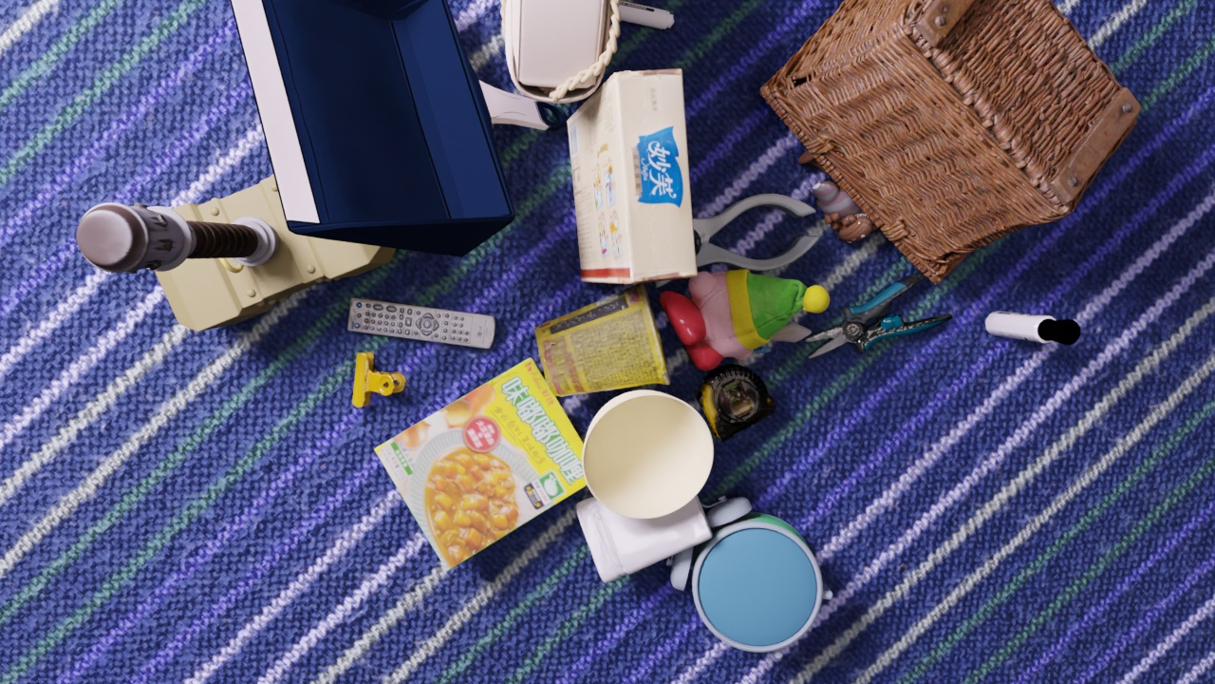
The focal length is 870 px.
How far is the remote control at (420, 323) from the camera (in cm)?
81.9
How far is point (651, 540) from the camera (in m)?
0.812
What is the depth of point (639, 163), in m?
0.699
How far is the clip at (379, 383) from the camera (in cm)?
81.3
